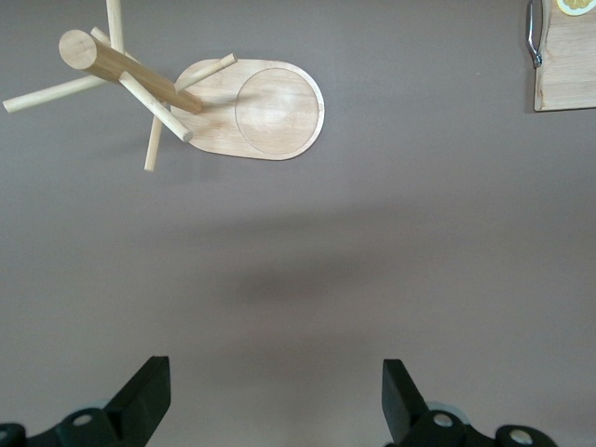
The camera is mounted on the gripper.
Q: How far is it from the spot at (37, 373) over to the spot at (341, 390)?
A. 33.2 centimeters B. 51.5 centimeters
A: B
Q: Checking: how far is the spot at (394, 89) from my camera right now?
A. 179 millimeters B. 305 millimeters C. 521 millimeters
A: C
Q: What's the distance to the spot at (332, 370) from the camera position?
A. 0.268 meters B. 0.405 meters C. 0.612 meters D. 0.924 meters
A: C
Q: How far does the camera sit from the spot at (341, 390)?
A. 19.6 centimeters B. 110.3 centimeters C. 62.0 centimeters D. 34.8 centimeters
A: C
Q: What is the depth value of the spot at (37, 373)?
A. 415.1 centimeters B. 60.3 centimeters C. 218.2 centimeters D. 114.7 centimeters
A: B
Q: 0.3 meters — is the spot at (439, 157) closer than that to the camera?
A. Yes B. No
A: B
